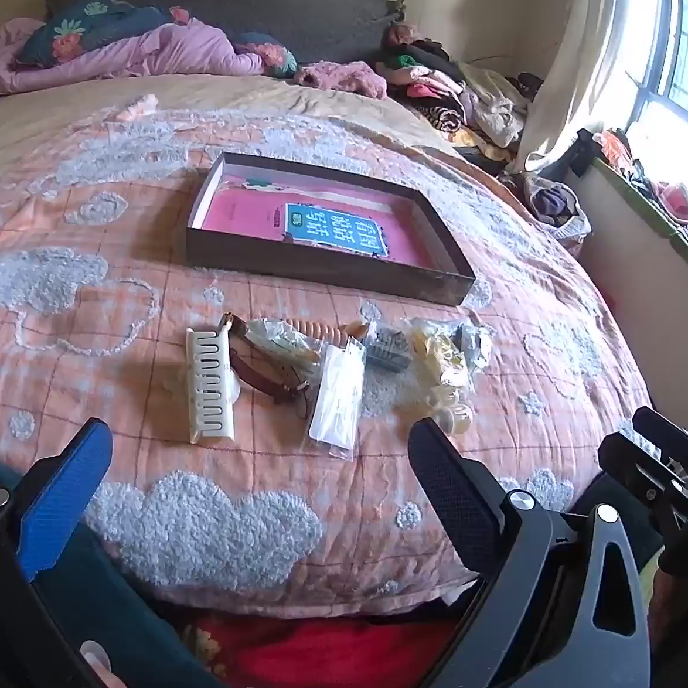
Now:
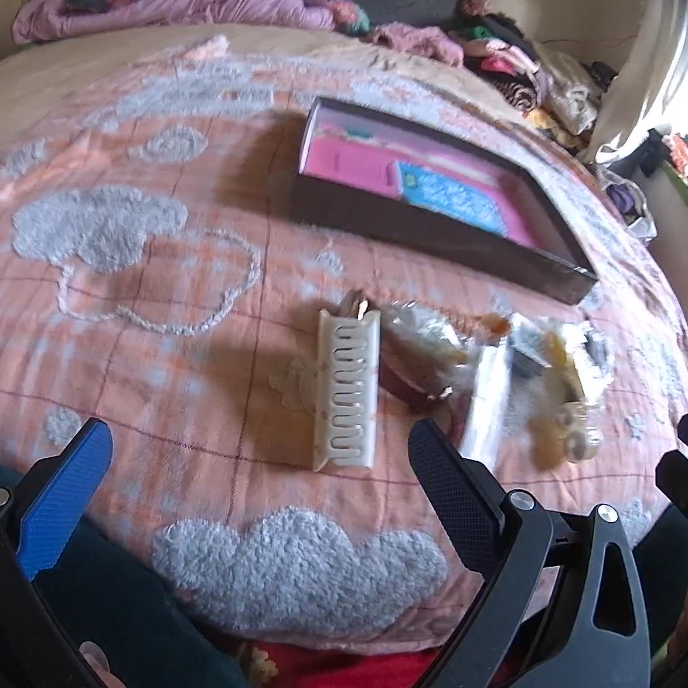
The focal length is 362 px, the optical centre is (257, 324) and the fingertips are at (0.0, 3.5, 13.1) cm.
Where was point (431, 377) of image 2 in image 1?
[292, 374]
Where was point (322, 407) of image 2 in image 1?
[191, 394]
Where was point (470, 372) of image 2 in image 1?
[322, 368]
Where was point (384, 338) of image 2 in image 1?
[248, 347]
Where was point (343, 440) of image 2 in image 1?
[208, 417]
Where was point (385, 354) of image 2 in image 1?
[251, 359]
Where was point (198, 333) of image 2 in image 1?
[113, 354]
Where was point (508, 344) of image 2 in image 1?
[364, 343]
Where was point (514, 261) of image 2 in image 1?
[385, 276]
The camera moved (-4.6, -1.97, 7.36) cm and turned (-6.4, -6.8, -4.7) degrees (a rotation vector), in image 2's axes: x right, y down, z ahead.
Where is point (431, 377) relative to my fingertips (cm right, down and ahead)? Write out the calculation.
Match in image 1: (292, 374)
Lens distortion: too large to triangulate
Estimated depth ≈ 18.8 cm
Right of the camera ≈ 10.0 cm
Down from the camera ≈ 3.1 cm
Offset = (right, down, depth) - fingertips = (10.0, 3.1, 18.8) - (0.0, 3.5, 13.1) = (10.0, -0.4, 5.7) cm
Between the fingers? no
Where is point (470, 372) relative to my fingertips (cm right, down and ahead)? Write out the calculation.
Match in image 1: (322, 368)
Lens distortion: too large to triangulate
Estimated depth ≈ 17.5 cm
Right of the camera ≈ 11.9 cm
Down from the camera ≈ 2.7 cm
Offset = (right, down, depth) - fingertips = (11.9, 2.7, 17.5) - (0.0, 3.5, 13.1) = (11.9, -0.8, 4.4) cm
Between the fingers? no
